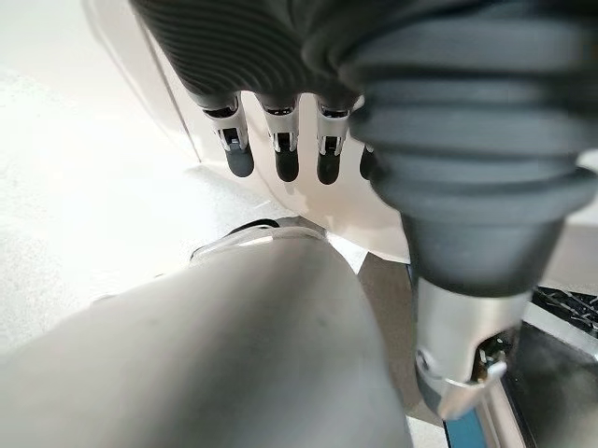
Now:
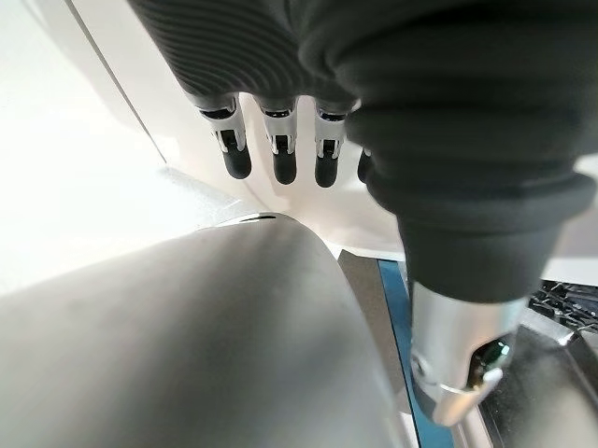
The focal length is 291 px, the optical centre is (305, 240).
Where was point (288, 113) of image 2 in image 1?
on the gripper
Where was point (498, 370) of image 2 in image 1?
on the gripper
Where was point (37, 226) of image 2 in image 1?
[74, 221]
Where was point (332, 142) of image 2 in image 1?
on the gripper
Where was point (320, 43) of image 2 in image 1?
on the gripper
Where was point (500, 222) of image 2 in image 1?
on the gripper
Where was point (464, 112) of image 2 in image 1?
on the gripper
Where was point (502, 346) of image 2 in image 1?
on the gripper
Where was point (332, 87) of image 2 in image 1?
on the gripper
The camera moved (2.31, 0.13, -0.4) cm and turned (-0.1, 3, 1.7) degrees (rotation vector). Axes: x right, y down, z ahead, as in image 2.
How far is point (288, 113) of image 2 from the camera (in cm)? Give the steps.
In image 1: it moves with the camera, so can't triangulate
Depth by eye: about 14.1 cm
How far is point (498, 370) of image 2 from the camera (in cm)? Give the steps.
In image 1: it moves with the camera, so can't triangulate
Depth by eye: about 7.6 cm
